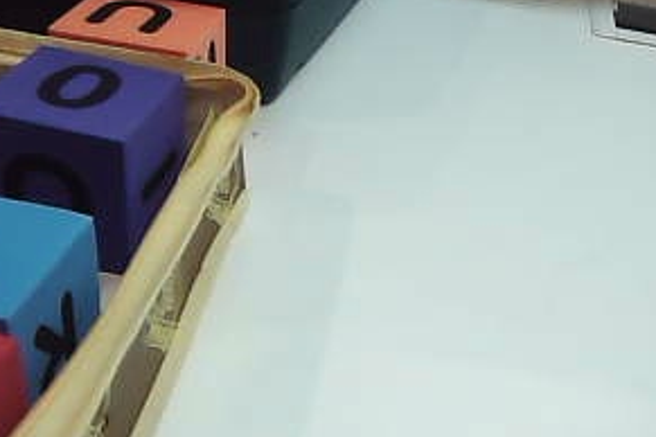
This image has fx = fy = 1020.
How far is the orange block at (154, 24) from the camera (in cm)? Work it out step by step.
Physical size ~ 5.6 cm
Endpoints: (70, 10), (223, 36)
Size in pixels = sqrt((223 - 70)**2 + (36 - 10)**2) = 155 px
Distance from the camera = focal length * physical size / size in pixels = 1020 * 5.6 / 155 = 36.9 cm
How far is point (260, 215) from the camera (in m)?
0.385
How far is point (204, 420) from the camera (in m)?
0.294
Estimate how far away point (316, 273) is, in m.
0.361
